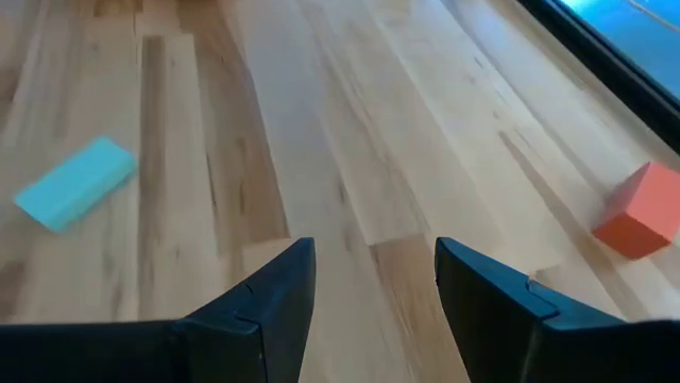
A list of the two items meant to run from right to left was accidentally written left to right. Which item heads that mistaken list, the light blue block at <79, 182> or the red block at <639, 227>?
The light blue block.
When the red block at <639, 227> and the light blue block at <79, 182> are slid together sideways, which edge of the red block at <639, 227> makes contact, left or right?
Left.
